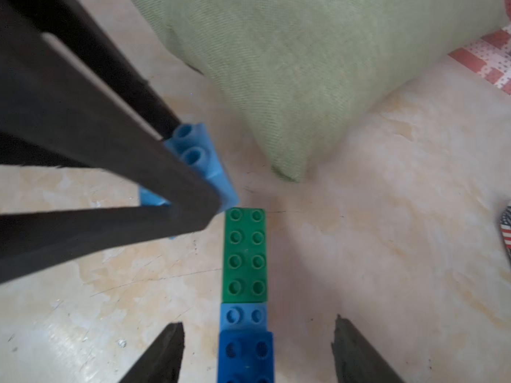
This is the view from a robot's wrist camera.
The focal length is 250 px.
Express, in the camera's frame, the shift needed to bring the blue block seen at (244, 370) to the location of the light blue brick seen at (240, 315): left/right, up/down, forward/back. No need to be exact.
left by 0.00 m, then up by 0.02 m, then forward by 0.02 m
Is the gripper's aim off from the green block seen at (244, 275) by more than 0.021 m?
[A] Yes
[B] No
[A] Yes
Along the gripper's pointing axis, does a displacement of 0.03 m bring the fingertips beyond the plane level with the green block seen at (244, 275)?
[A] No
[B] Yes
[A] No
